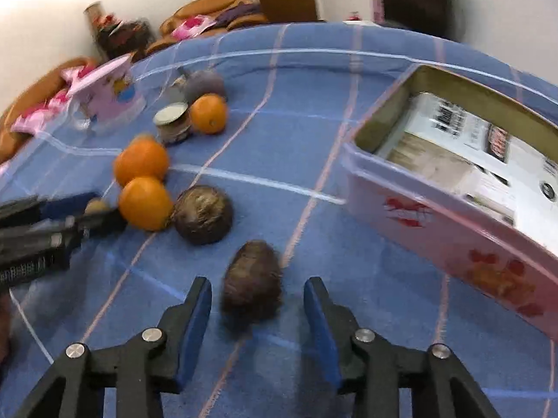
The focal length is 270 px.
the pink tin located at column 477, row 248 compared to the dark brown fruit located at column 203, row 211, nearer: pink tin
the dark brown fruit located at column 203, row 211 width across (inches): 1.4
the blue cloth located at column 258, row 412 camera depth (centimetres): 9.2
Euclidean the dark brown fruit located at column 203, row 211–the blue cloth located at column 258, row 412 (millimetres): 108
